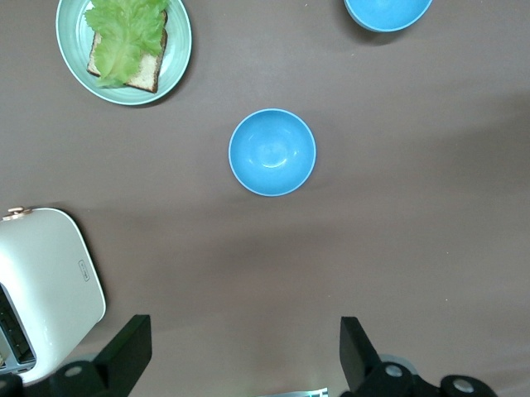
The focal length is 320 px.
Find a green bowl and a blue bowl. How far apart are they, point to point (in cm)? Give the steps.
Green bowl: at (74, 33), depth ≈ 49.0 cm
Blue bowl: at (271, 148), depth ≈ 53.6 cm
Offset in the image plane ≈ 34.8 cm
Depth offset = 53.6 - 49.0 = 4.6 cm
Straight-line distance = √(offset in the image plane² + depth offset²) = √(34.8² + 4.6²) = 35.1 cm
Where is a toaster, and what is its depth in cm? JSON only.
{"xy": [52, 298], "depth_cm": 47.2}
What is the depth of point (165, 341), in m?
0.631
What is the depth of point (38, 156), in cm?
54.2
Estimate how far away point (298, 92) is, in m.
0.528
